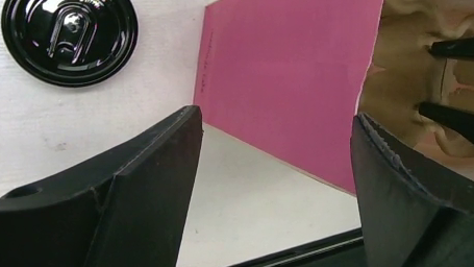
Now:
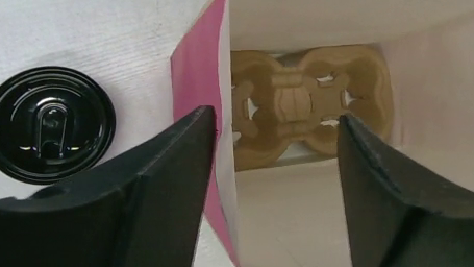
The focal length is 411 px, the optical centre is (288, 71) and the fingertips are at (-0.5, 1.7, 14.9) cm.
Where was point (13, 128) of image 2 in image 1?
[33, 20]
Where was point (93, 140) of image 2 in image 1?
[108, 55]
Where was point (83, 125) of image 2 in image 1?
[102, 38]
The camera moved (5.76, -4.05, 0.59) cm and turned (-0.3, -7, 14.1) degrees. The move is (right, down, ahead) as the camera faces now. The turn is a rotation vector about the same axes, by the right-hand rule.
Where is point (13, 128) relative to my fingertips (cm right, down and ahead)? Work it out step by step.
In image 1: (33, 20)
Lens distortion: small
With the camera's turn undone = (33, 20) rotated by (0.3, 7, -14.1) degrees = (93, 75)
Parallax in x = 93 − 13 = 80 px
Pixels from centre = 93 − 288 = -195 px
Depth = (focal length × move right − pixels from centre × move ahead) ÷ parallax = (411 × 5.76 − (-195) × 0.59) ÷ 80 = (2367.36 − (-115.05)) ÷ 80 = 2482.41 ÷ 80 = 31.0 cm
Right of the camera ≈ -21.1 cm
Down from the camera ≈ 4.4 cm
Offset = (right, down, depth) − fingertips = (-21.1, 4.4, 31.0) − (-0.5, 1.7, 14.9) = (-20.6, 2.7, 16.1) cm
Between the fingers? no
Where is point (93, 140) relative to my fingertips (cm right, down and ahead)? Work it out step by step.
In image 1: (108, 55)
Lens distortion: small
With the camera's turn undone = (108, 55) rotated by (0.3, 7, -14.1) degrees = (166, 90)
Parallax in x = 166 − 93 = 73 px
Pixels from centre = 166 − 288 = -122 px
Depth = (focal length × move right − pixels from centre × move ahead) ÷ parallax = (411 × 5.76 − (-122) × 0.59) ÷ 73 = (2367.36 − (-71.98)) ÷ 73 = 2439.34 ÷ 73 = 33.4 cm
Right of the camera ≈ -16.0 cm
Down from the camera ≈ 5.6 cm
Offset = (right, down, depth) − fingertips = (-16.0, 5.6, 33.4) − (-0.5, 1.7, 14.9) = (-15.5, 3.9, 18.5) cm
Between the fingers? no
